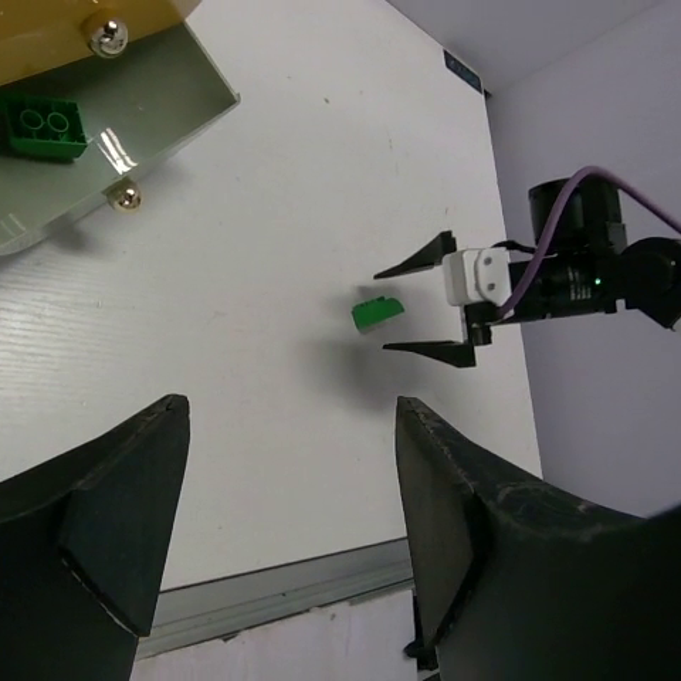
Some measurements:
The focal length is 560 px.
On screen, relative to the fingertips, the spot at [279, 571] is lower.
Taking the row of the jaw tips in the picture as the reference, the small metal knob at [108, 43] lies above it.
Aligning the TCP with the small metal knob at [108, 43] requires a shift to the left.
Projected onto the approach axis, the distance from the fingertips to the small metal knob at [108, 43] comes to 22 cm.
